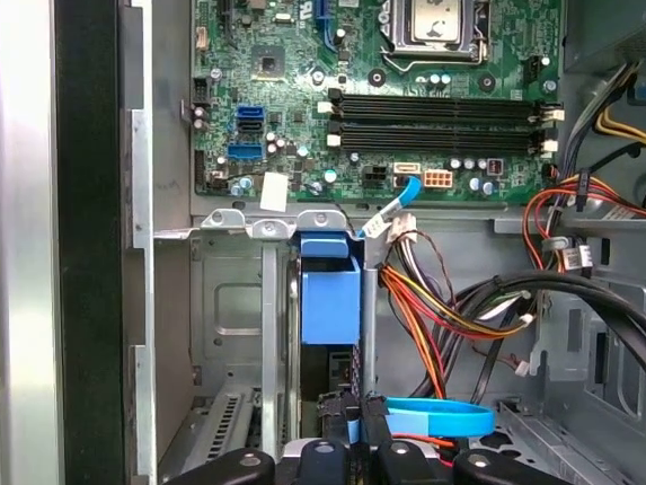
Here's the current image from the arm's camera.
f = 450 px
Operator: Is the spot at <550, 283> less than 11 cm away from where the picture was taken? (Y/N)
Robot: N
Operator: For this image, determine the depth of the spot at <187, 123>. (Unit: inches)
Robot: 11.3 in
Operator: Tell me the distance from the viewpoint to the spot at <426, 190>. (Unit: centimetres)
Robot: 30.4 cm
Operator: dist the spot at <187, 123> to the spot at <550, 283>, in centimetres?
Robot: 24.0 cm
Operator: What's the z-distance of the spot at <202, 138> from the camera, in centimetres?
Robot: 29.2 cm
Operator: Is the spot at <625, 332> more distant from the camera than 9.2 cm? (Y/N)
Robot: Y
